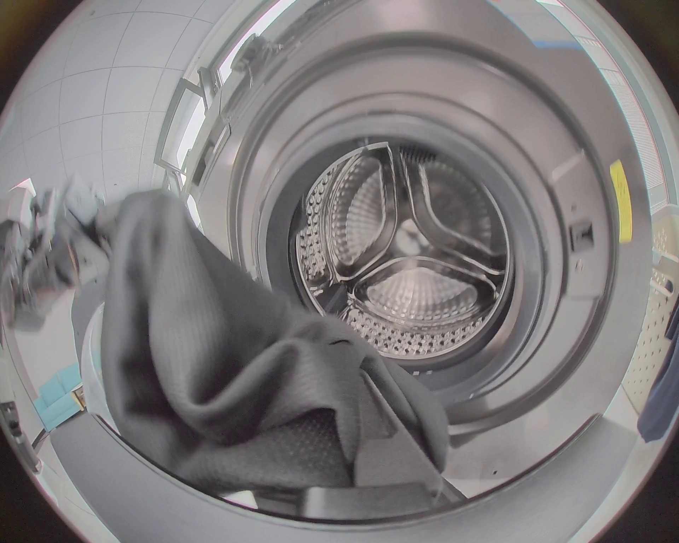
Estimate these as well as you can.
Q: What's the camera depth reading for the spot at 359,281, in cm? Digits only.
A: 53.6
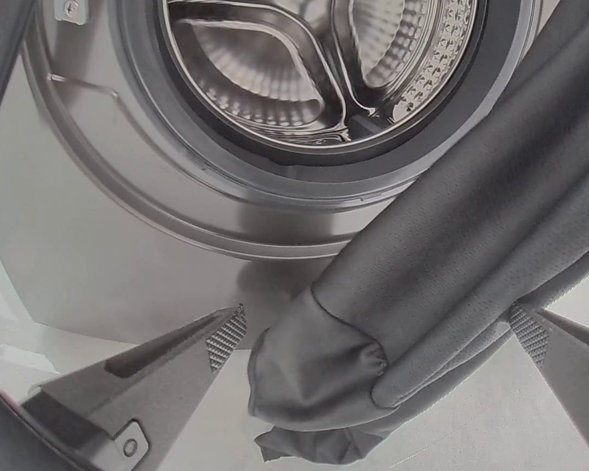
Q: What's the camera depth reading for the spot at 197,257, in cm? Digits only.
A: 27.1
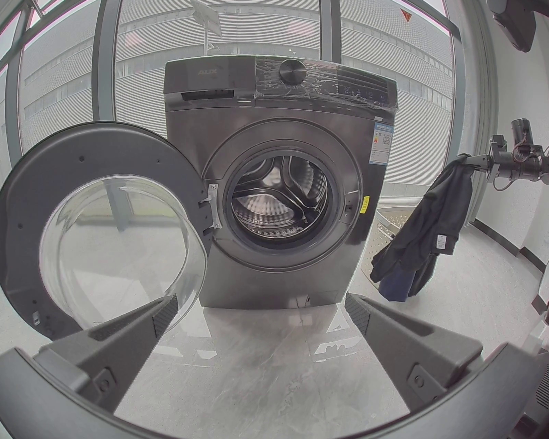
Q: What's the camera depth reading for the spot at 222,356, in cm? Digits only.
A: 50.8
